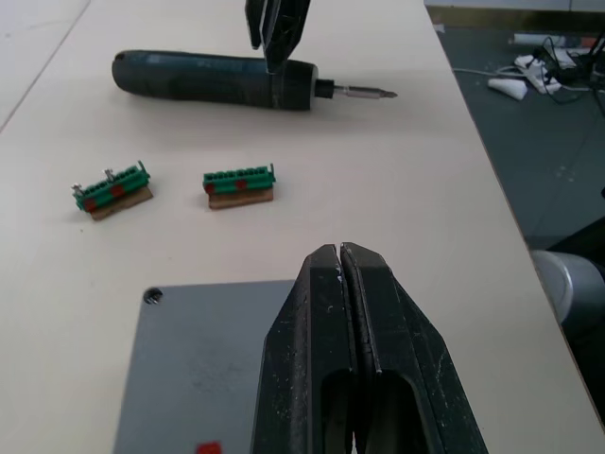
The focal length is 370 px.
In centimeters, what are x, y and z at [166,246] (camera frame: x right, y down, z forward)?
(-8.4, 1.4, 23.4)

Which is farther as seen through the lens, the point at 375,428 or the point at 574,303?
the point at 574,303

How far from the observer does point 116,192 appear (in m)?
0.242

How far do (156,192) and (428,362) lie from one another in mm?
234

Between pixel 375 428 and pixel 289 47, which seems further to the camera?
pixel 289 47

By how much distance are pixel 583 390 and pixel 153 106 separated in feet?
1.141

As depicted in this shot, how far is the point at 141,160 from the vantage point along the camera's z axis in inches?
10.76

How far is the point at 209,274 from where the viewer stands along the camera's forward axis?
0.225 metres

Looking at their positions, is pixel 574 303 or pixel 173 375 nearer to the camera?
pixel 173 375

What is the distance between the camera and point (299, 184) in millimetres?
266

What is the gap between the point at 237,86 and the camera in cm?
29.4

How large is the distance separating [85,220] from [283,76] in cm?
17.5

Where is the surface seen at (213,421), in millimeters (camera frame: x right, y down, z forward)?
(-29, 66, 123)

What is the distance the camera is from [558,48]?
4.935ft

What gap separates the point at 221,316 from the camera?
0.146 metres

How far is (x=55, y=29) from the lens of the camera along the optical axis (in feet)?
1.325

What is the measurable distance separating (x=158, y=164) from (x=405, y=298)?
243 mm
